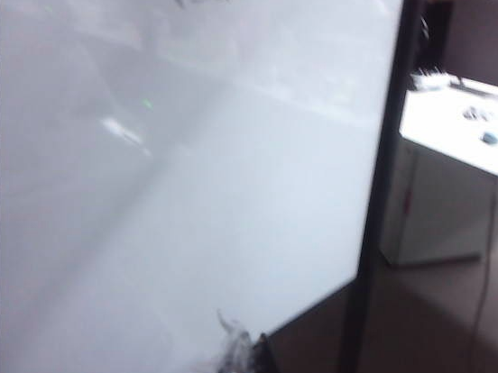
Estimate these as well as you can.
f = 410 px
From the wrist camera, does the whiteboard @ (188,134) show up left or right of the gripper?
Left for the whiteboard @ (188,134).
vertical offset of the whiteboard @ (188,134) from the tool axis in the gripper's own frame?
Move 0.075 metres down.
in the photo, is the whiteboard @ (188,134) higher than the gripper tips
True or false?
True.
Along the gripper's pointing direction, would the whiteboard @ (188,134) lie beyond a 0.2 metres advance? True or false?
True.
